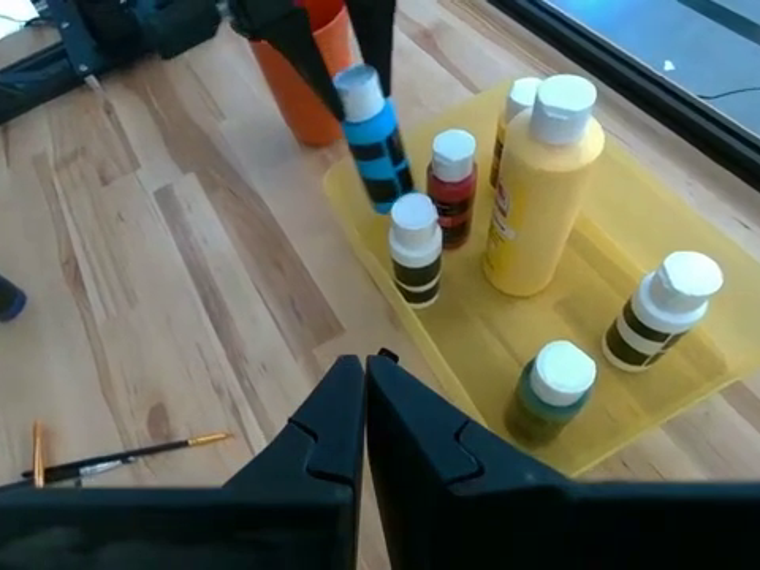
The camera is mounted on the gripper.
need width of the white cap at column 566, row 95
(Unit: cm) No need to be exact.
3 centimetres
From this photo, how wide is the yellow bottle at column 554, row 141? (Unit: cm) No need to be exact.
5 centimetres
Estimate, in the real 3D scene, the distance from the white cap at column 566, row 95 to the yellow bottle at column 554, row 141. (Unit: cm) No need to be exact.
2 centimetres
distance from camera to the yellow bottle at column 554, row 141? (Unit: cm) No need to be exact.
26 centimetres
